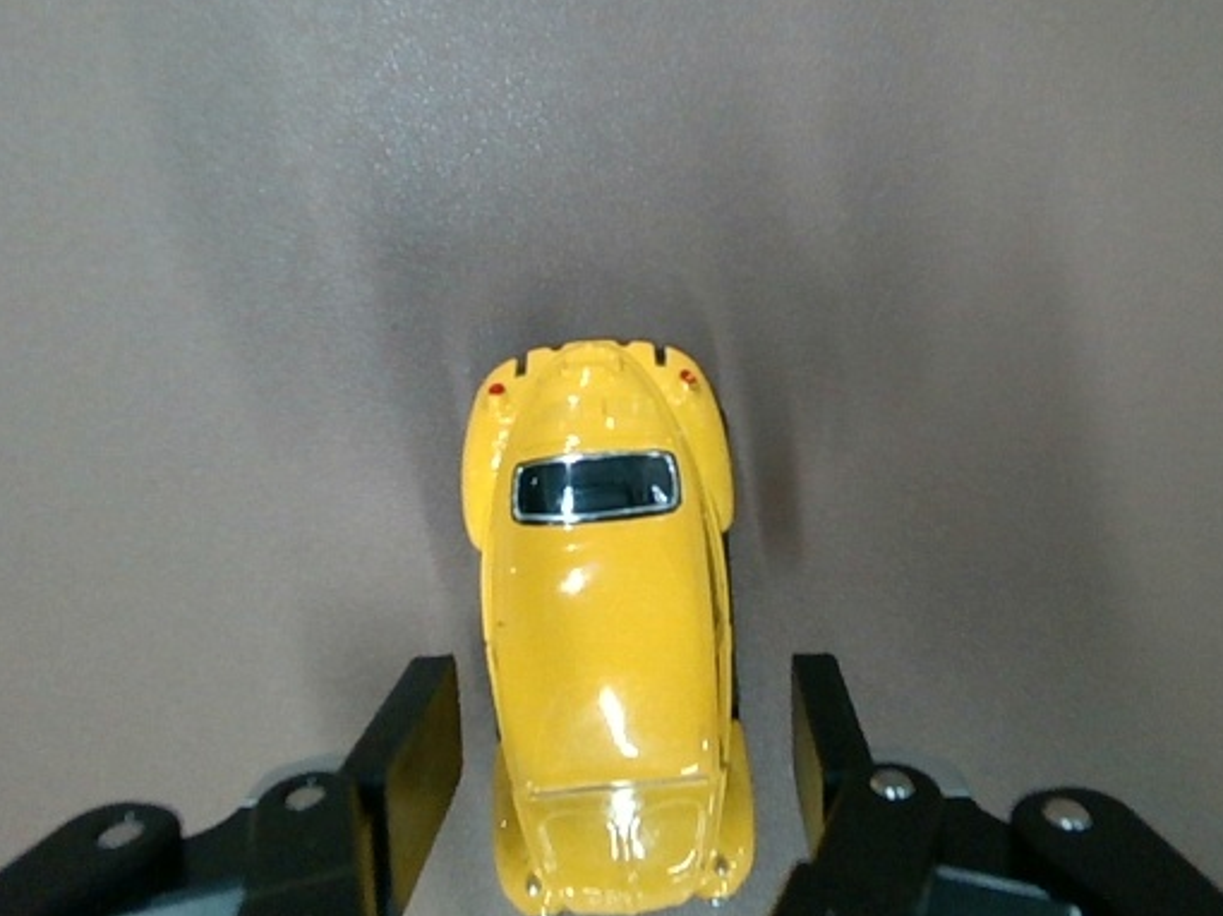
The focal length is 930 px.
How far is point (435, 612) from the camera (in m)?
0.182
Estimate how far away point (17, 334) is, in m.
0.170
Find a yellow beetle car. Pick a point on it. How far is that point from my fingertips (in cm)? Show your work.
Where the fingertips would meet: at (625, 691), depth ≈ 16.4 cm
Yellow beetle car: at (598, 483), depth ≈ 14.4 cm
Forward = object depth - fingertip depth = 14.4 - 16.4 = -2.0 cm
Right of the fingertips ≈ -0.3 cm
Down from the fingertips ≈ -4.0 cm
Distance = √(forward² + right² + down²) = √((-2.0)² + (-0.3)² + (-4.0)²) = 4.5 cm
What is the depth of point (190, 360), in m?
0.173
